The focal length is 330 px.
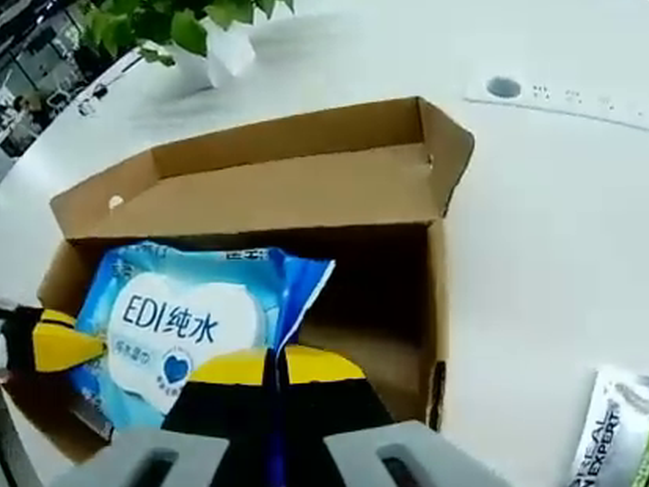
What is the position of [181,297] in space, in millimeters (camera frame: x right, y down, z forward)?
(-70, 29, 152)

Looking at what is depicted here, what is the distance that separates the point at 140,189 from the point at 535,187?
381 millimetres

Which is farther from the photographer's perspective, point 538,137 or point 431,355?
point 538,137

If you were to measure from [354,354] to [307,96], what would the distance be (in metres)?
0.33

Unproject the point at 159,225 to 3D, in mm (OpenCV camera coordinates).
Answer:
(-112, -10, 206)

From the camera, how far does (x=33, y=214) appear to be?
1.659ft

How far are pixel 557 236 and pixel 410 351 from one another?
0.14 meters

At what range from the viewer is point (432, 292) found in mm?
123

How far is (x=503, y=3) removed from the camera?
1.344 feet

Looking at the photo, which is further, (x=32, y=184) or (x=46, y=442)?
(x=32, y=184)

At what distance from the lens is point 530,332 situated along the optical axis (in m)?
0.17

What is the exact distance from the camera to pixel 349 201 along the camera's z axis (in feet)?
0.58

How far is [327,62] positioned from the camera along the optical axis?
43.6 cm

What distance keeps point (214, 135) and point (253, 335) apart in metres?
0.24

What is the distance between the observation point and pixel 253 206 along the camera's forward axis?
0.20 metres

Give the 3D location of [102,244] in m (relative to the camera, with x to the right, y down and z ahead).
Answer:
(-0.170, 0.005, 0.216)

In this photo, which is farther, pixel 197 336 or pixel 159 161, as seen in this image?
pixel 159 161

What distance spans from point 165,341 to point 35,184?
2.777 feet

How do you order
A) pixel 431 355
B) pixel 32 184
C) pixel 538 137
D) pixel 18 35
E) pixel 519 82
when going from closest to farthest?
pixel 431 355 < pixel 538 137 < pixel 519 82 < pixel 32 184 < pixel 18 35

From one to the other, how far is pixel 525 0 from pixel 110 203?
0.73 meters

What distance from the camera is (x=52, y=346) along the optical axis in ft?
0.45

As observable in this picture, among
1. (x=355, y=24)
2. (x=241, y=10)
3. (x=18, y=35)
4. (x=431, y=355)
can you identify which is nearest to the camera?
(x=431, y=355)

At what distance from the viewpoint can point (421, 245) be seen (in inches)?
5.86
